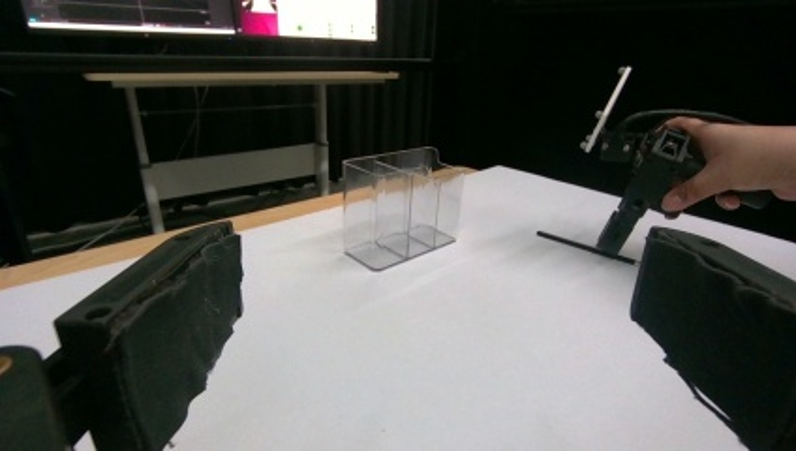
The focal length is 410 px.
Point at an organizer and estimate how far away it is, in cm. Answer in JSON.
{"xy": [402, 192], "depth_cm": 40.0}
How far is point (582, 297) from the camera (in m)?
0.385
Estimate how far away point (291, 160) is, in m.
1.925
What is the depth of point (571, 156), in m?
1.211
